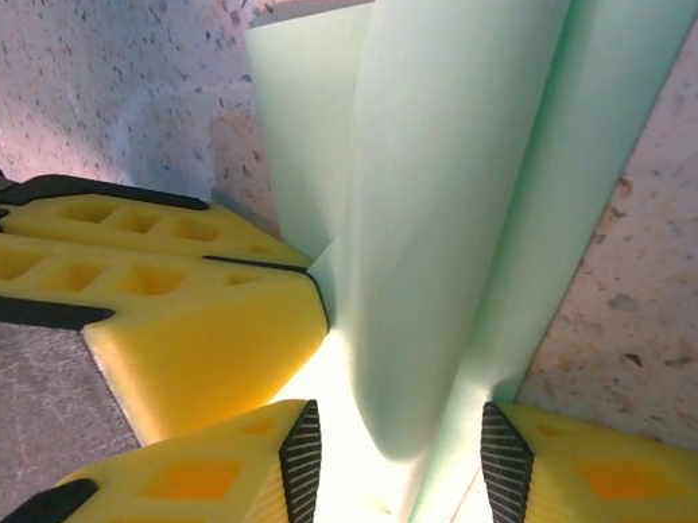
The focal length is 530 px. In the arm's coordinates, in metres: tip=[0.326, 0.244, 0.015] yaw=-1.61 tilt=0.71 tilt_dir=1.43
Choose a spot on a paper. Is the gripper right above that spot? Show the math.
Paper: at (421, 166)
Where the gripper would land: (420, 412)
Offset right in the picture ~ 0.001 m
Offset up in the picture ~ 0.046 m
Picture right, in the arm's axes = (cos(yaw), sin(yaw)) = (cos(-1.61), sin(-1.61)) = (-0.039, -0.999)
Picture up, in the arm's axes = (-sin(yaw), cos(yaw)) = (0.999, -0.039)
Move = offset right * picture right + offset up * picture up = 0.001 * (-0.039, -0.999) + 0.046 * (0.999, -0.039) = (0.046, -0.003) m
New position = tip + move = (0.326, 0.244) + (0.046, -0.003) = (0.372, 0.241) m
Length of the move = sqrt(0.046**2 + (-0.003)**2) = 0.046 m
Lined up (within 0.02 m)? 0.046 >= 0.02, so no
